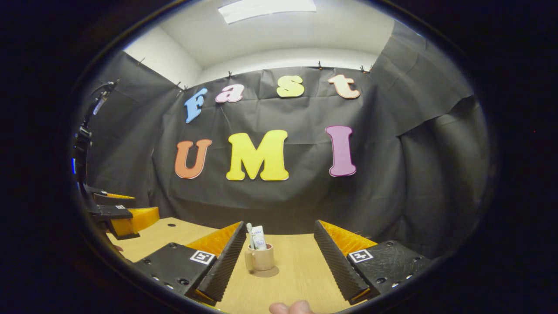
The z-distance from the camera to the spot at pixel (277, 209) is 26 inches.
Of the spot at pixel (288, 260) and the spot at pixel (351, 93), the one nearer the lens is the spot at pixel (288, 260).
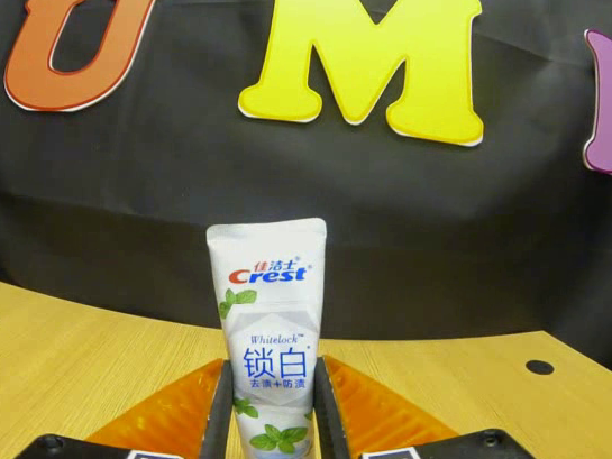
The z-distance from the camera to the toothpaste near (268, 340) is 5 inches.
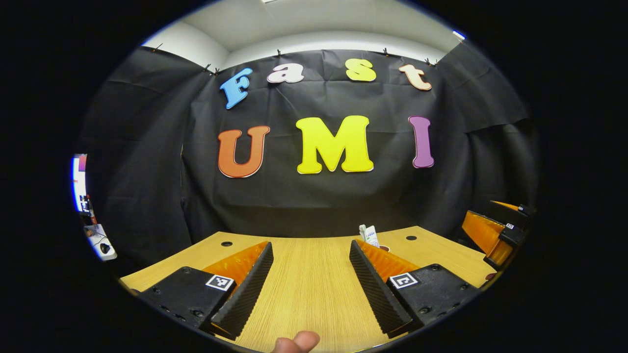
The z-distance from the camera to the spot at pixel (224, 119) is 19 inches.
